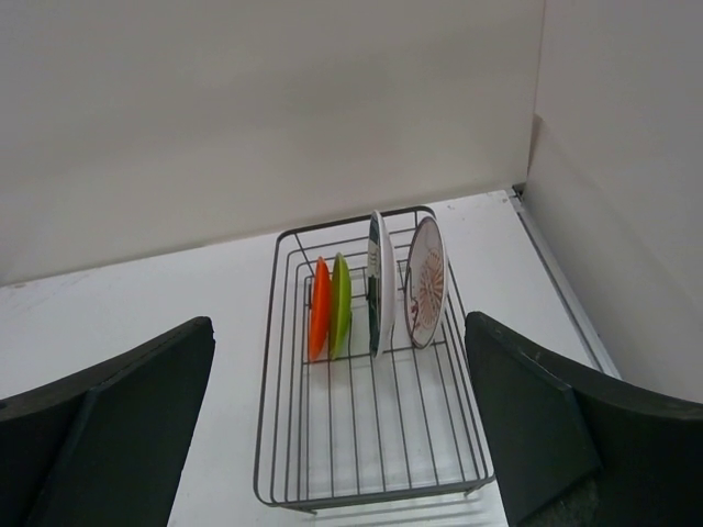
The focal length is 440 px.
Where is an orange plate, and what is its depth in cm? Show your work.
Pixel: (319, 310)
Endpoints: (317, 357), (324, 260)
Size in pixels = √((324 - 317)² + (357 - 260)²) = 97 px
True size ≈ 13.0 cm
Depth = focal length · true size / size in pixels = 440 · 13.0 / 97 = 59.0 cm
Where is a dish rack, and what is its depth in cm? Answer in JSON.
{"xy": [374, 439], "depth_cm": 54.9}
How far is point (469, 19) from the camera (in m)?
0.631
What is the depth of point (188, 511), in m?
0.530
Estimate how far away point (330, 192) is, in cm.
83.2
